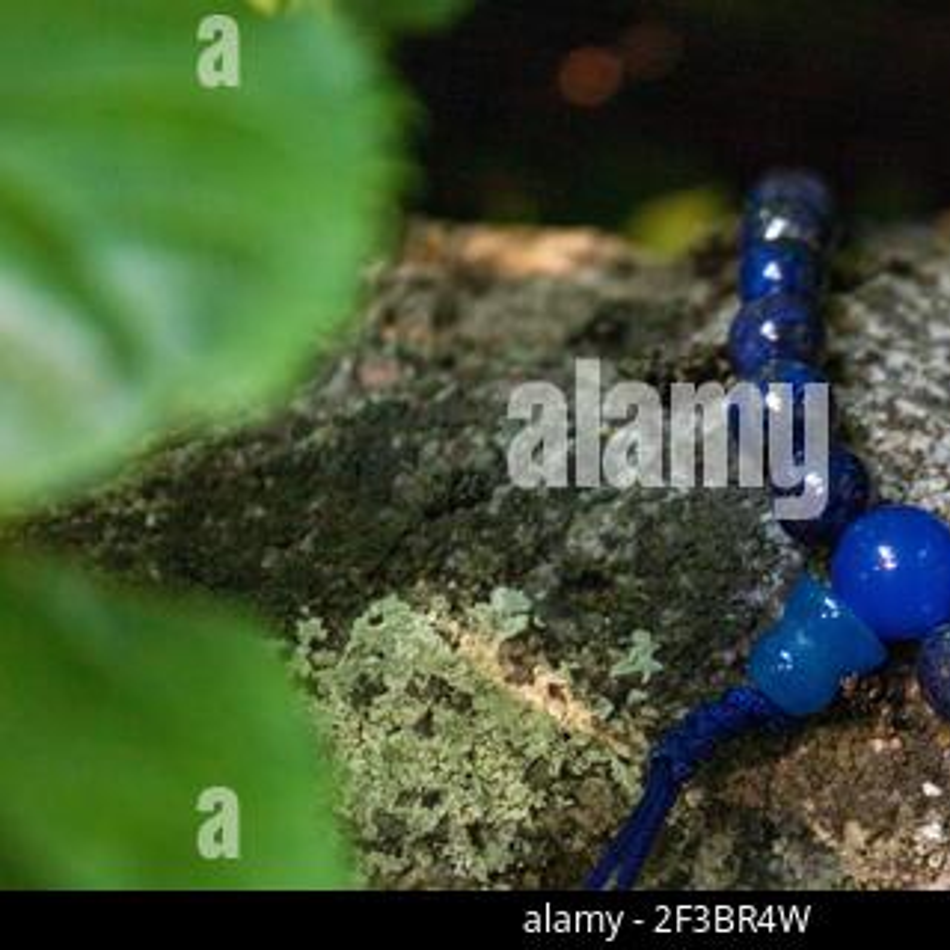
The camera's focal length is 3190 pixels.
distance from camera to point (719, 618), in centimeters?
about 24.8 cm
How far off is the blue knotted cord from whoever took this picture, in centimeters?
about 23.5 cm
Give me the direct distance from the blue knotted cord seen at (678, 773) to point (719, 618). [centimeters]
about 1.7 cm
I want to know how far point (800, 613) is from the camera. [centimeters]
about 24.2 cm
Please verify whether the lens is less than 10 cm from point (532, 666). True or false?
false
the depth at point (939, 434), in centimeters?
about 25.9 cm
